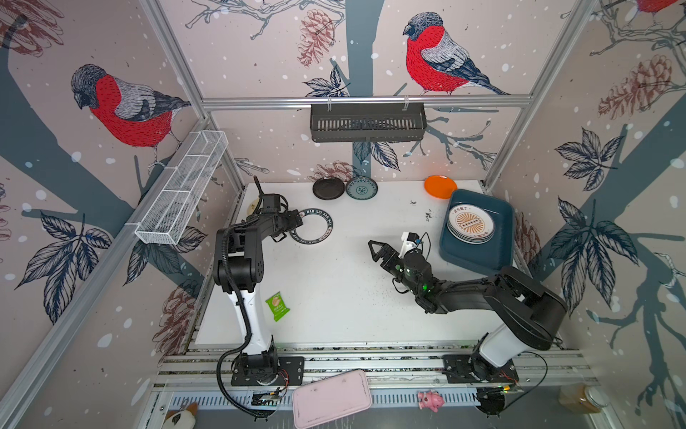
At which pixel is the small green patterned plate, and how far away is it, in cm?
(359, 187), 121.1 cm
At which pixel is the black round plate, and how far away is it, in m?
(328, 189), 1.308 m
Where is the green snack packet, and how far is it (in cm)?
(276, 302), 86.1 cm
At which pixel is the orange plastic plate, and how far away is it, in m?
(442, 187), 1.205 m
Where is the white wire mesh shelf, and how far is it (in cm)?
(163, 223), 70.6 cm
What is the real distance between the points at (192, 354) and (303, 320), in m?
0.348
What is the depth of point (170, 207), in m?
0.742
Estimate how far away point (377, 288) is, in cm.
90.8
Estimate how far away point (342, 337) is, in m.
0.805
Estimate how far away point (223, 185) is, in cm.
113.8
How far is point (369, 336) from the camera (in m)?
0.802
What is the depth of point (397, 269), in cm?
76.6
